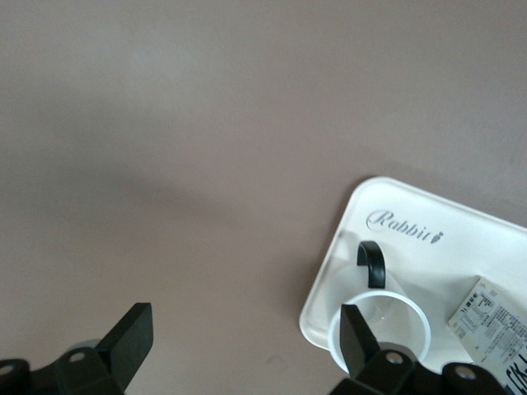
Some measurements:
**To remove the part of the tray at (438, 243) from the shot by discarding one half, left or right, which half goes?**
right

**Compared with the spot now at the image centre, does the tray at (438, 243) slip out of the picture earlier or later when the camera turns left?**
earlier

